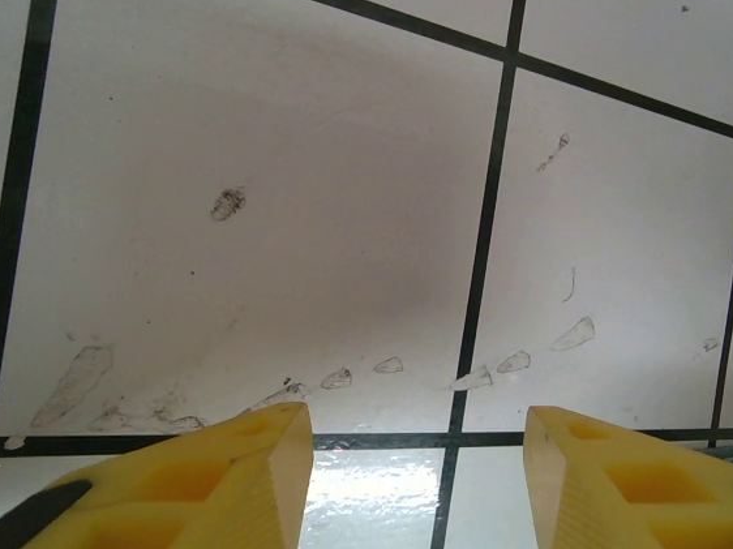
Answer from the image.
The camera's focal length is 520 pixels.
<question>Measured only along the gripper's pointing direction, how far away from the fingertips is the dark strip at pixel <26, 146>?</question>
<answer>23 mm</answer>
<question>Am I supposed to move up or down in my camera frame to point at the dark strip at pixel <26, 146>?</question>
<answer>up</answer>
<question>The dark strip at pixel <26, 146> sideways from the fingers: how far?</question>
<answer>72 mm left</answer>
